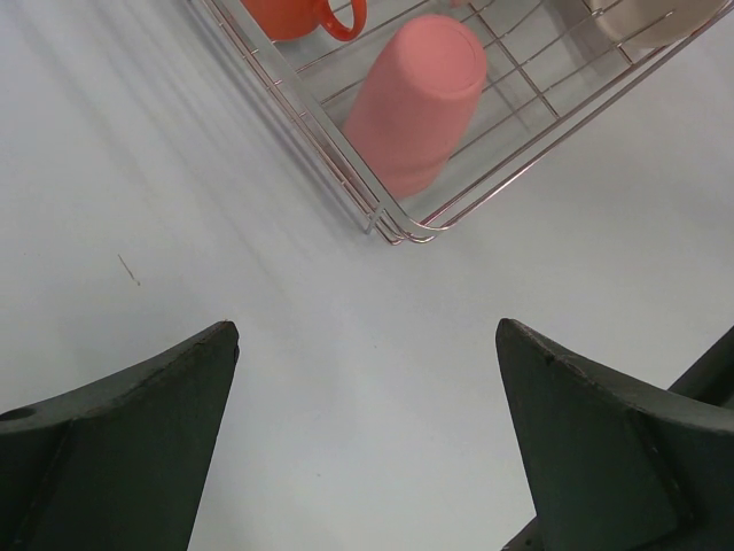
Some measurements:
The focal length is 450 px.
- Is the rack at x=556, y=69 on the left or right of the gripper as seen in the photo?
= right
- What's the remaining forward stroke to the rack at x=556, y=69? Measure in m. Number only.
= 0.335
